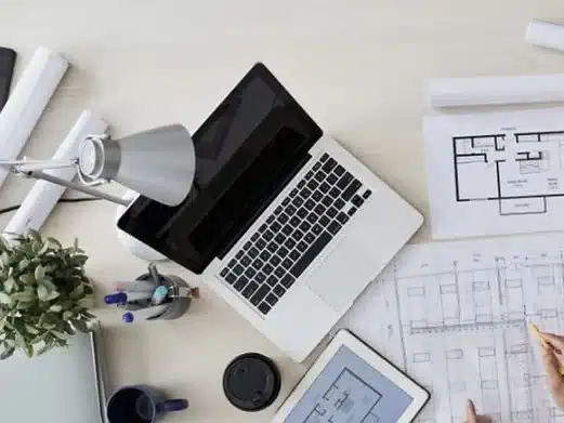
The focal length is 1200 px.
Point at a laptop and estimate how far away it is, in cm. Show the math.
Location: (278, 217)
Opposite edges: (198, 129), (354, 300)
Size in pixels = √((354 − 198)² + (300 − 129)²) = 231 px
True size ≈ 39.0 cm
Distance from the camera = focal length × true size ÷ size in pixels = 1200 × 39.0 ÷ 231 = 202.6 cm
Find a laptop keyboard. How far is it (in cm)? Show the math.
Location: (294, 234)
Opposite edges: (241, 295), (349, 172)
Size in pixels = √((349 − 241)² + (295 − 172)²) = 164 px
True size ≈ 27.6 cm
Distance from the camera = focal length × true size ÷ size in pixels = 1200 × 27.6 ÷ 164 = 202.0 cm
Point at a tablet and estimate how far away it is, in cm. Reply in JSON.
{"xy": [343, 419], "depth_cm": 201.0}
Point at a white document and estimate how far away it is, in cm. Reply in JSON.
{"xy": [498, 352], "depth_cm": 201.6}
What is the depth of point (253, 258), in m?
2.019
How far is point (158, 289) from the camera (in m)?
1.936
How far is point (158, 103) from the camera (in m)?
2.068
